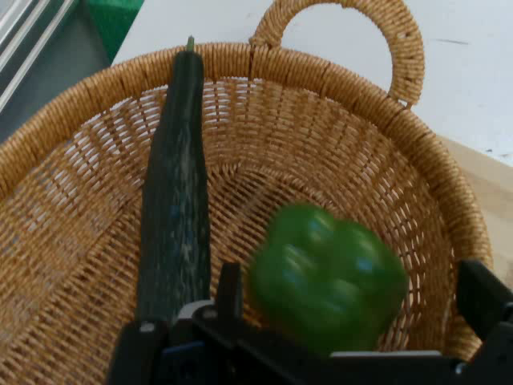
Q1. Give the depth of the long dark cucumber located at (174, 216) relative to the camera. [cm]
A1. 23.5 centimeters

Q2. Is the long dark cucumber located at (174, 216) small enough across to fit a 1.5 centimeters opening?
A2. No

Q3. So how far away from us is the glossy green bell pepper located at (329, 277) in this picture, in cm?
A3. 23.0 centimeters

